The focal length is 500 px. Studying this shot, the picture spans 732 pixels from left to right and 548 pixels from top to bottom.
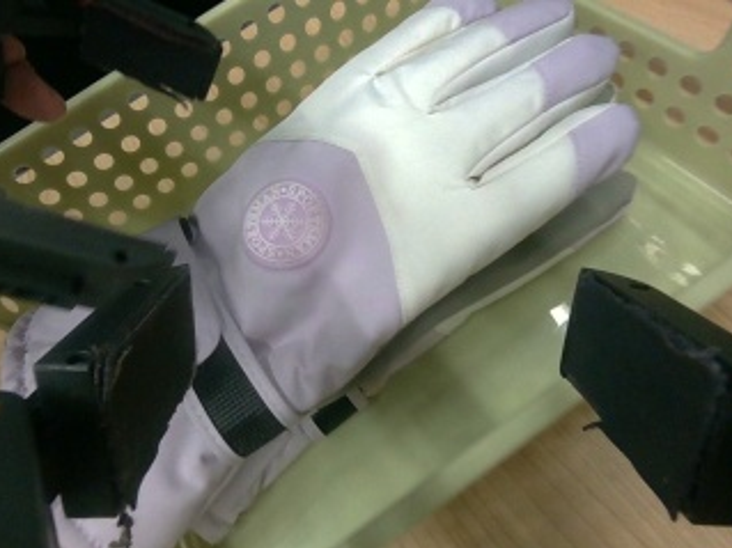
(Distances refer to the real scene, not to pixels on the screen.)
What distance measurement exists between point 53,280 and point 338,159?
9.5cm

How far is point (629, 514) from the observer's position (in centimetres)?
17.1

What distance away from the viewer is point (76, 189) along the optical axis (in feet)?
0.750

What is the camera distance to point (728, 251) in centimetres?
20.5

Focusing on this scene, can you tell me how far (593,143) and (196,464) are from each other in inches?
6.19

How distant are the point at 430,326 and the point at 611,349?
10.7cm

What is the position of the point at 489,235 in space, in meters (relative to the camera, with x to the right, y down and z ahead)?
(0.037, -0.012, 0.153)

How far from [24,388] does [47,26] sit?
0.112 meters

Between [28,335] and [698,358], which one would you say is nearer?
[698,358]

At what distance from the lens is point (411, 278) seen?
0.151 metres

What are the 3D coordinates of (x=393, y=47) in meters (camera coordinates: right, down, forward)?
(0.010, -0.087, 0.192)

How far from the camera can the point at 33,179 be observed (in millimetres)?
214

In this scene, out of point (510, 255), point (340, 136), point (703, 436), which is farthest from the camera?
point (510, 255)

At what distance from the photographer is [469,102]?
17.0 centimetres

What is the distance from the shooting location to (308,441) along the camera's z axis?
189 mm

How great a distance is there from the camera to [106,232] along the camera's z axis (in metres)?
0.106

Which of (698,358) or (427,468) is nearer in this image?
(698,358)

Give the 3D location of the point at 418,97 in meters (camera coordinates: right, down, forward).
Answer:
(0.018, -0.060, 0.171)

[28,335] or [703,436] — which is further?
[28,335]

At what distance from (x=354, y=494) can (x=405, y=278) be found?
8.9 centimetres

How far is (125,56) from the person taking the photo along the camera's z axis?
0.501 ft

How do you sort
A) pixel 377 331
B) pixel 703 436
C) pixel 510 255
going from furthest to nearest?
pixel 510 255 → pixel 377 331 → pixel 703 436

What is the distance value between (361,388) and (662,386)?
127 millimetres
